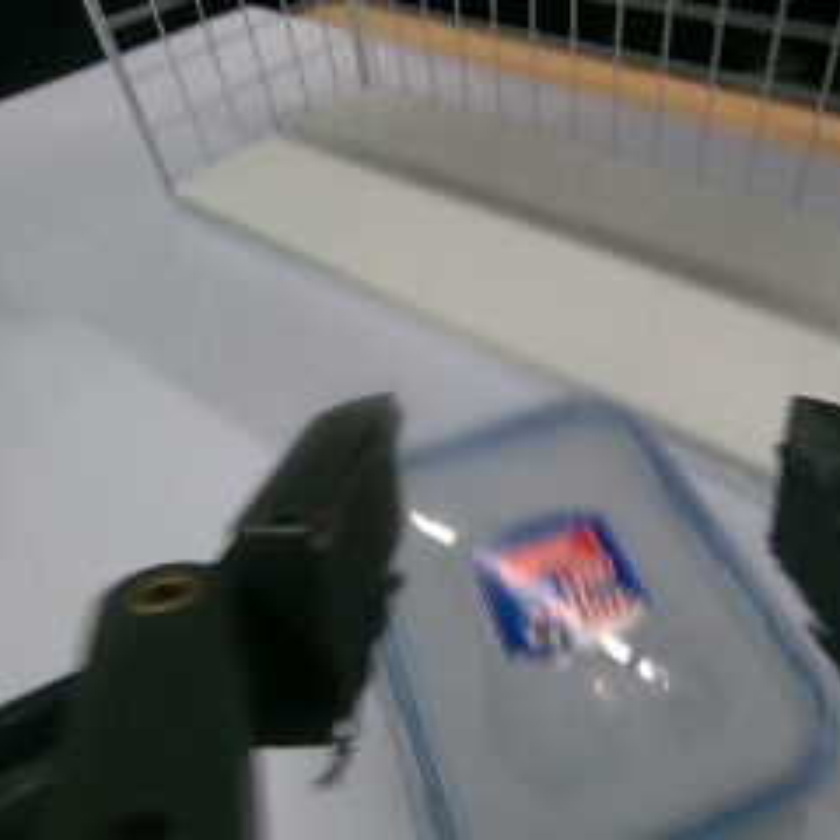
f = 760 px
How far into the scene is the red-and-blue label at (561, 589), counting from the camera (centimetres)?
roughly 18.5 cm
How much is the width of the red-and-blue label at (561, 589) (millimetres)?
roughly 35 mm
